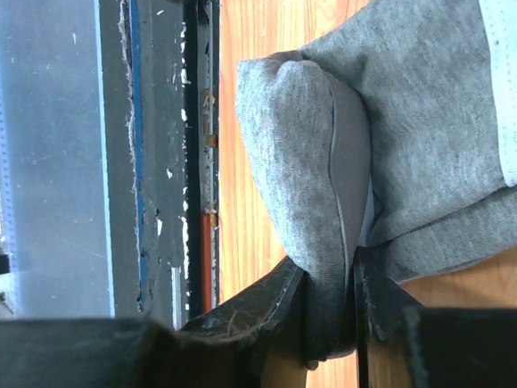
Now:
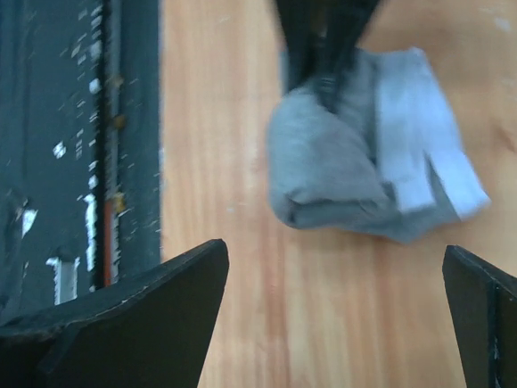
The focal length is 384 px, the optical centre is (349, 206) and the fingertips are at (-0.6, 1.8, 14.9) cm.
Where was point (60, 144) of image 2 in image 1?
[168, 169]
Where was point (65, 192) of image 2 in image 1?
[173, 210]
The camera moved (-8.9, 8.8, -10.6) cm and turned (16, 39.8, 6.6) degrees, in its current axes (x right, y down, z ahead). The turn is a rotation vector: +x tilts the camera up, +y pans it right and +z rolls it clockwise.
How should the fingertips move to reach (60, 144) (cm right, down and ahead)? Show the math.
Match in image 1: (168, 169)
Lens distortion: small
Corrected for the turn = (168, 169) rotated by (-16, -39.8, -6.6) degrees = (-500, 381)
Disparity in x = -500 - 60 = -560 px
Pixels from centre = -500 - 349 = -849 px
Depth = (focal length · move right - pixels from centre · move ahead) / disparity = (384 · (-8.9) - (-849) · (-10.6)) / (-560) = (-3417.6 - 8999.4) / (-560) = -12417 / (-560) = 22.2 cm
Right of the camera ≈ -17.0 cm
Down from the camera ≈ -3.6 cm
Offset = (right, down, depth) - fingertips = (-17.0, -3.6, 22.2) - (-0.6, 1.8, 14.9) = (-16.4, -5.4, 7.3) cm
Between the fingers? no
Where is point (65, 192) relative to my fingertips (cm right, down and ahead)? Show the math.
Match in image 1: (173, 210)
Lens distortion: small
Corrected for the turn = (173, 210) rotated by (-16, -39.8, -6.6) degrees = (-501, 477)
Disparity in x = -501 - 65 = -566 px
Pixels from centre = -501 - 349 = -850 px
Depth = (focal length · move right - pixels from centre · move ahead) / disparity = (384 · (-8.9) - (-850) · (-10.6)) / (-566) = (-3417.6 - 9010) / (-566) = -12427.6 / (-566) = 22.0 cm
Right of the camera ≈ -16.5 cm
Down from the camera ≈ -0.8 cm
Offset = (right, down, depth) - fingertips = (-16.5, -0.8, 22.0) - (-0.6, 1.8, 14.9) = (-15.9, -2.6, 7.1) cm
Between the fingers? no
